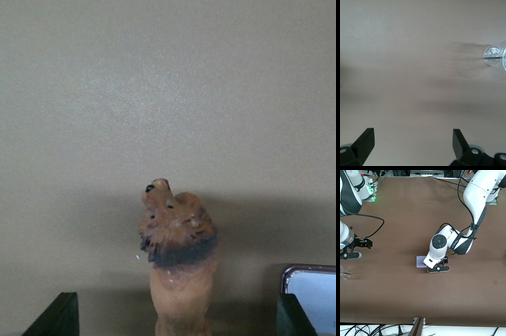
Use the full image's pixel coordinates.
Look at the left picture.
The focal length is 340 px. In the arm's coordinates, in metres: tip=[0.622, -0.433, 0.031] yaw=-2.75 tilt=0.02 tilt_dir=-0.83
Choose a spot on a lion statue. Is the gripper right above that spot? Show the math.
Lion statue: pixel (180, 278)
Where the gripper would land: (178, 300)
Offset right in the image ≈ 0.002 m
Offset up in the image ≈ 0.019 m
Image right, in the arm's axes = (cos(yaw), sin(yaw)) = (cos(-2.75), sin(-2.75)) = (-0.924, -0.382)
Image up, in the arm's axes = (-sin(yaw), cos(yaw)) = (0.382, -0.924)
Move = offset right × image right + offset up × image up = 0.002 × (-0.924, -0.382) + 0.019 × (0.382, -0.924) = (0.005, -0.018) m
New position = tip + move = (0.622, -0.433) + (0.005, -0.018) = (0.627, -0.451) m
Length of the move = √(0.005² + (-0.018)²) = 0.019 m
Lined up (within 0.02 m)? 0.019 < 0.02, so yes
